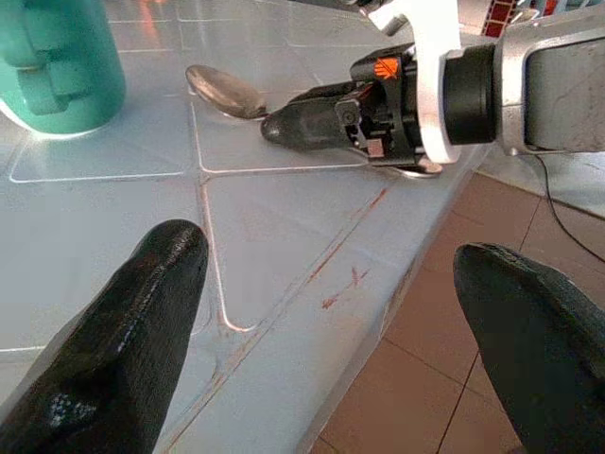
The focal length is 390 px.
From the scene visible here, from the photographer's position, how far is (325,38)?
0.408 meters

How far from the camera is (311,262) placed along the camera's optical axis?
17.5 cm

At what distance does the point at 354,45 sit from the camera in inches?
15.37

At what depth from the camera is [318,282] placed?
167mm

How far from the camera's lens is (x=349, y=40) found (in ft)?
1.324

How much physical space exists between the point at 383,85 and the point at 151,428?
0.557 feet

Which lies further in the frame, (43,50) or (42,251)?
(43,50)

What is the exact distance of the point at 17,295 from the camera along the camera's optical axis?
0.159 m

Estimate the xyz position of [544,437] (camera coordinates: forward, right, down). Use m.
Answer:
(0.070, 0.044, 0.038)

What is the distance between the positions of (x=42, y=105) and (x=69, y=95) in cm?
1.7

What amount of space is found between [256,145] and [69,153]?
0.380ft

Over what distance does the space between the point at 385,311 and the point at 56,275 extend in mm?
145

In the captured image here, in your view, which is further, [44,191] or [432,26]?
[44,191]

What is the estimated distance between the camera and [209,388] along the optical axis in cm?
13.3

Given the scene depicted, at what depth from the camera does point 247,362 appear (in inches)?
5.51

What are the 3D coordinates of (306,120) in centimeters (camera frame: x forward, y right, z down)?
(21.6, 0.0, -6.0)

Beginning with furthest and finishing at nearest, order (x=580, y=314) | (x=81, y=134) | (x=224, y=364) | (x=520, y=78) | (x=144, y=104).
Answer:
(x=144, y=104) > (x=81, y=134) > (x=520, y=78) > (x=224, y=364) > (x=580, y=314)

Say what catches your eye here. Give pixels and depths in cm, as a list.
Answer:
- spoon (224,91): 26.6 cm
